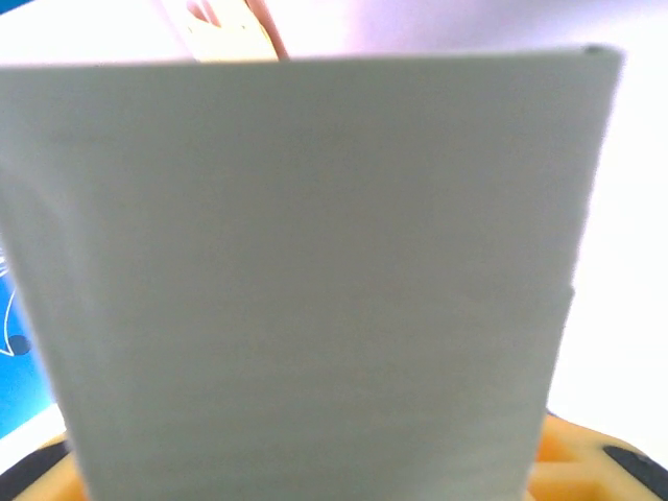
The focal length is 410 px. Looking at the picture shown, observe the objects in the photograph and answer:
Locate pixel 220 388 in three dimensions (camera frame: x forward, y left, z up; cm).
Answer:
(5.4, 1.5, -1.8)

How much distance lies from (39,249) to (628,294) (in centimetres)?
20.4

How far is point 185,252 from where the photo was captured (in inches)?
1.93

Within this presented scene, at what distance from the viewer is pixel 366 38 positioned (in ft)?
0.73

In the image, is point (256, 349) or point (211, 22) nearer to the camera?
point (256, 349)

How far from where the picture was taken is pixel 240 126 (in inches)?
1.78

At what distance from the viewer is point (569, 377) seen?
252 mm

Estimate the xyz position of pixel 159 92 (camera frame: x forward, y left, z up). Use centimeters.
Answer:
(4.3, 1.8, 1.7)

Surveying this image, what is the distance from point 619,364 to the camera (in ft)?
0.67

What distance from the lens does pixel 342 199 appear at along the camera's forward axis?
0.159 feet

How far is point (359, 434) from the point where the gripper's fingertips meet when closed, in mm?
35

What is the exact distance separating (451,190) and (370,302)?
0.02 meters

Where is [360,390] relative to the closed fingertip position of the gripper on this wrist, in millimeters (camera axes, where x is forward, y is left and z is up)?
(-37, -3, 14)

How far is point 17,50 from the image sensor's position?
594 millimetres

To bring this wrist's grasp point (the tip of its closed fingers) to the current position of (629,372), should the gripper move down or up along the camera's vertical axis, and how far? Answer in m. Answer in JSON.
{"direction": "down", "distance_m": 0.026}

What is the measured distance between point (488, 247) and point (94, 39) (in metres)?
0.76

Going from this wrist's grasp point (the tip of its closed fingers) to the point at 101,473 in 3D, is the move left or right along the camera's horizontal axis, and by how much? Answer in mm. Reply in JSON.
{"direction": "left", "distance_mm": 34}

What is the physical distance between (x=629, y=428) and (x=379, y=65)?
274mm

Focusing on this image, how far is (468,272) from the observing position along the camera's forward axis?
0.05 m

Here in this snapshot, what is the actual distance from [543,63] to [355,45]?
213 mm

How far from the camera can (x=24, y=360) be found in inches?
23.95

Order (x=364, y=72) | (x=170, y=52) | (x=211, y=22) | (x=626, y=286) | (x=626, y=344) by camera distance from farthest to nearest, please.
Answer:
1. (x=170, y=52)
2. (x=211, y=22)
3. (x=626, y=344)
4. (x=626, y=286)
5. (x=364, y=72)

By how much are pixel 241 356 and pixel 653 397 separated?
22.8 cm

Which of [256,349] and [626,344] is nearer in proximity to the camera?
[256,349]

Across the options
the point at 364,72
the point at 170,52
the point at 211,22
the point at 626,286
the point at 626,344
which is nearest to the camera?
the point at 364,72

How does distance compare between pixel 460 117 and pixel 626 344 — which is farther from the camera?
pixel 626 344

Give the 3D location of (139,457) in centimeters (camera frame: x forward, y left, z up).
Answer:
(5.5, 2.6, -2.8)
